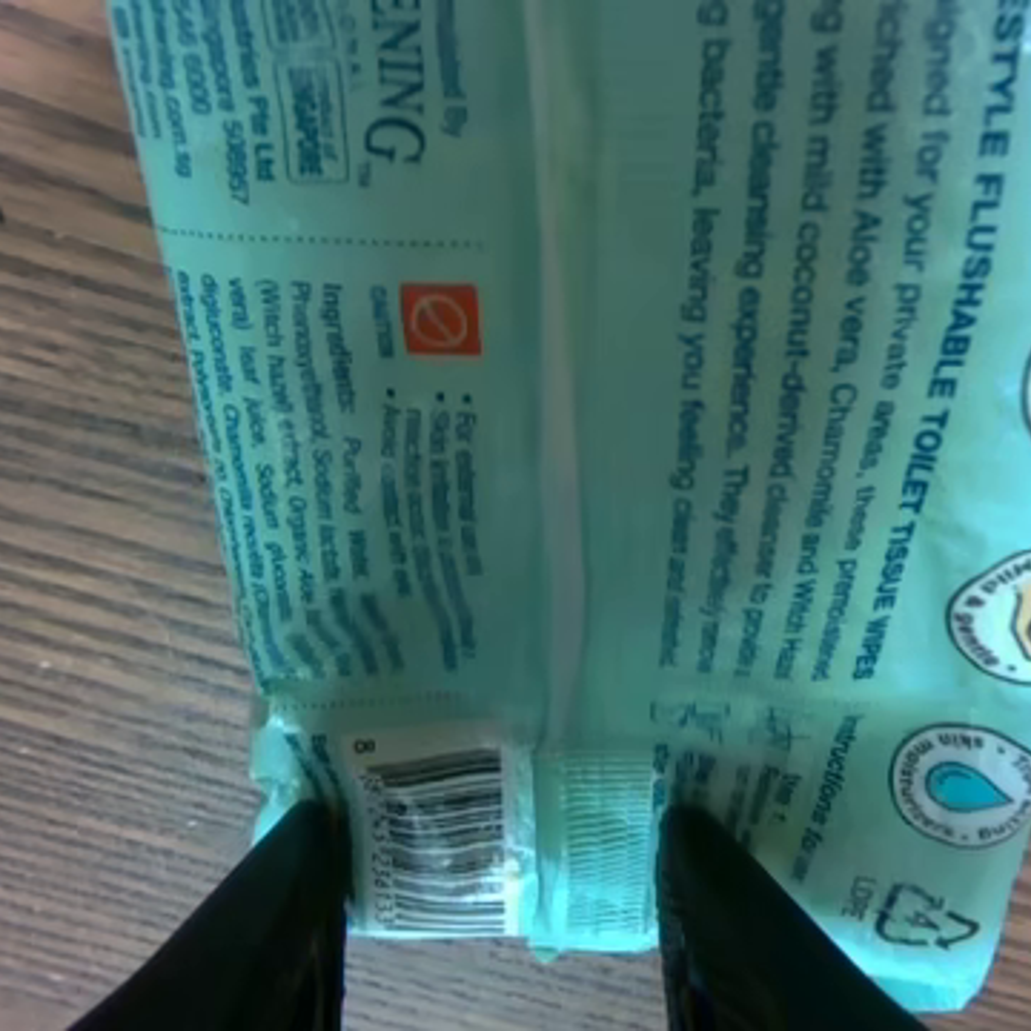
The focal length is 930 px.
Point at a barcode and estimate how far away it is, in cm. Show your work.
Pixel: (436, 797)
Opposite edges: (372, 845), (501, 841)
Size in pixels = sqrt((501 - 372)^2 + (845 - 841)^2) = 129 px
Real size ≈ 1.3 cm
Distance from the camera = focal length * real size / size in pixels = 930 * 1.3 / 129 = 9.4 cm
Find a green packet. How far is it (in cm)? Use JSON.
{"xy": [680, 287], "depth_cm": 6.6}
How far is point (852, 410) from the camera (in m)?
0.068
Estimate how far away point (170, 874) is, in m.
0.121
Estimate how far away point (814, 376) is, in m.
0.068
